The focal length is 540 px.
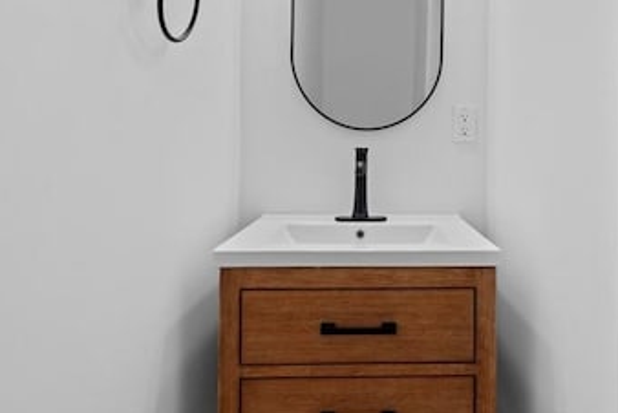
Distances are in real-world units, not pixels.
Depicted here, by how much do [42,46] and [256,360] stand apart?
2.61 feet

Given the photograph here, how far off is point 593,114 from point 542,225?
38 centimetres

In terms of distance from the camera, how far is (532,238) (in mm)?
1268

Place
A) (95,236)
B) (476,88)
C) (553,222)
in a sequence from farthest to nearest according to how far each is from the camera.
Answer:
(476,88) > (553,222) > (95,236)

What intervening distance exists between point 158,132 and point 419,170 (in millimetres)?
938

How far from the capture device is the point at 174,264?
1.26m

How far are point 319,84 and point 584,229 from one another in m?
1.07

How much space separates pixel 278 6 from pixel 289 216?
2.34 feet

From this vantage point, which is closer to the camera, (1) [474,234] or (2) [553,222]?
(2) [553,222]

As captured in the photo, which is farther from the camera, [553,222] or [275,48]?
[275,48]

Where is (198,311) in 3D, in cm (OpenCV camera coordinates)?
(-27, 26, 146)

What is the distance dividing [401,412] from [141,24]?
0.99 m

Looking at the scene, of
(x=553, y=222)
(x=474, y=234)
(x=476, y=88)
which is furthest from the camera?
(x=476, y=88)

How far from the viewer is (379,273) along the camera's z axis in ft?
4.07

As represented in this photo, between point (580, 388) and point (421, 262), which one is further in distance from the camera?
point (421, 262)

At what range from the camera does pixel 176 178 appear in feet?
4.09

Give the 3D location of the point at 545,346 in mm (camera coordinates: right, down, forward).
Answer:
(535, 311, 1194)

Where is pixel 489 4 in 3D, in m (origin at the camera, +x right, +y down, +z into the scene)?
(0.61, -0.69, 1.70)

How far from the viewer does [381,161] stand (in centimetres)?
180

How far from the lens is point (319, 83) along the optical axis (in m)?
1.79

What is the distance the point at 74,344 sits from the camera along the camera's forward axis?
88 centimetres

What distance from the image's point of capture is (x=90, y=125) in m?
0.89

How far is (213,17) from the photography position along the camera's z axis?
4.84 feet
